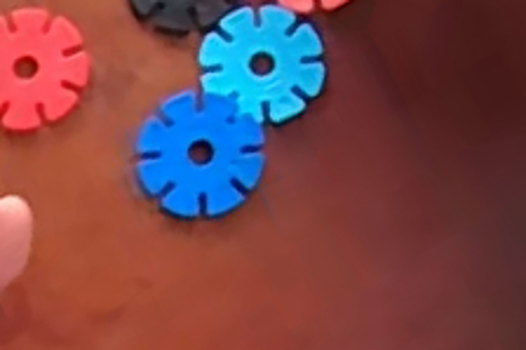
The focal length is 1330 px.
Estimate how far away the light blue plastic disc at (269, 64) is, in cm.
34.6
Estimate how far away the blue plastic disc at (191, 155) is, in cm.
34.0
